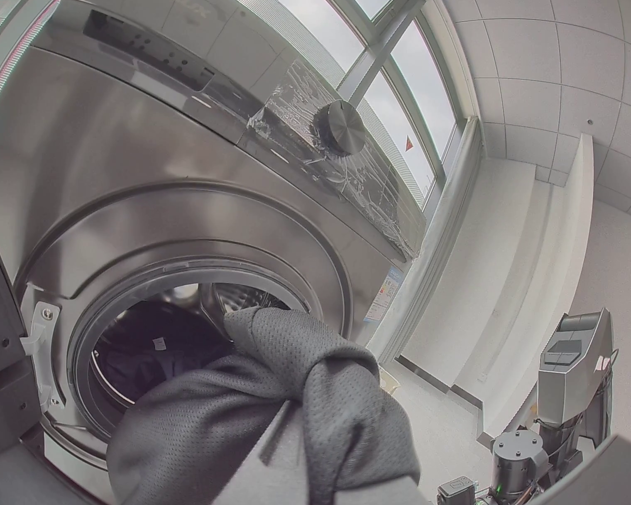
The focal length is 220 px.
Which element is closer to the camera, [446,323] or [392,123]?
[392,123]

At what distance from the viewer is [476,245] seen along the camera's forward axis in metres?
2.077

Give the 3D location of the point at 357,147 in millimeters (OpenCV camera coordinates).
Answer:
(45, -114, 221)

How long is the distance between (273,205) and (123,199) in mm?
128

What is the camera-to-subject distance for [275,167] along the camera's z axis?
0.620 feet

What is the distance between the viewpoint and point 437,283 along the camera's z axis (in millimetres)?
2182

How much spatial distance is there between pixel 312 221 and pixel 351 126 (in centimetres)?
11.1

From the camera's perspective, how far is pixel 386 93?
1.257 metres

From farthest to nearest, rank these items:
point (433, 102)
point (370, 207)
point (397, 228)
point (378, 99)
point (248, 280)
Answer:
1. point (433, 102)
2. point (378, 99)
3. point (397, 228)
4. point (370, 207)
5. point (248, 280)

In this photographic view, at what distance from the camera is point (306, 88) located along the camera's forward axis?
18.0 cm

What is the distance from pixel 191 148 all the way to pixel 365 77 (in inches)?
48.83

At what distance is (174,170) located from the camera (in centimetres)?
14.3

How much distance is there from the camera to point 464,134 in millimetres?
1852

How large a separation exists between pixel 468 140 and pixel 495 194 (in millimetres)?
766

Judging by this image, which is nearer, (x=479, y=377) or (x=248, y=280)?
(x=248, y=280)

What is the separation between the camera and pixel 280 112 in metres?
0.167

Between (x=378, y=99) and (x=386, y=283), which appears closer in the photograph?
(x=386, y=283)

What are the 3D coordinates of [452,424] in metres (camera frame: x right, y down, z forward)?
(1.066, 1.300, 1.171)

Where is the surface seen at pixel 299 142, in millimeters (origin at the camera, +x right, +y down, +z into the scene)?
(-15, -102, 189)

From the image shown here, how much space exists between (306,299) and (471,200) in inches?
109.35

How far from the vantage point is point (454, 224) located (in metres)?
1.994

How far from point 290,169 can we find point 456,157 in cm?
237.7

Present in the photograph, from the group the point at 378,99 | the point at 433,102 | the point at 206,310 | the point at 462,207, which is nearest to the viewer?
the point at 206,310
